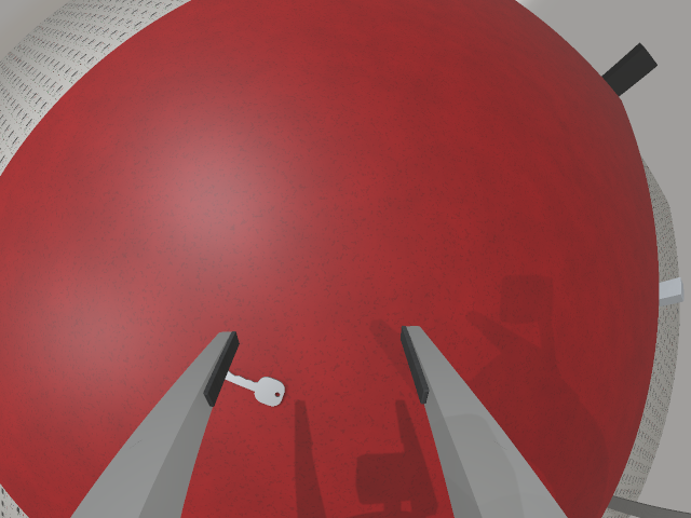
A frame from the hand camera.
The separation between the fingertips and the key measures 11.9 centimeters.
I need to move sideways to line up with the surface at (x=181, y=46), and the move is 20.1 centimeters left.
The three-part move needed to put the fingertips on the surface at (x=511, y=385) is 18.8 centimeters right, 14.3 centimeters down and 7.7 centimeters forward.
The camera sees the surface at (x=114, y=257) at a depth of 19.3 centimeters.
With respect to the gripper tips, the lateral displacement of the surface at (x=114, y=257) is 18.9 centimeters left.
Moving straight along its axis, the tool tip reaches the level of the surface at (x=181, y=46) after 26.8 centimeters.
